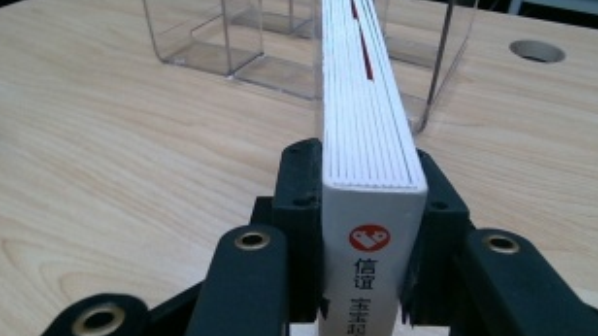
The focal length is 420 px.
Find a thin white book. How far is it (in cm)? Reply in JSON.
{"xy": [373, 183], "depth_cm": 6.9}
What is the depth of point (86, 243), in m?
0.217
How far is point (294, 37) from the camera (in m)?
0.414
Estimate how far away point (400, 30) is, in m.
0.430
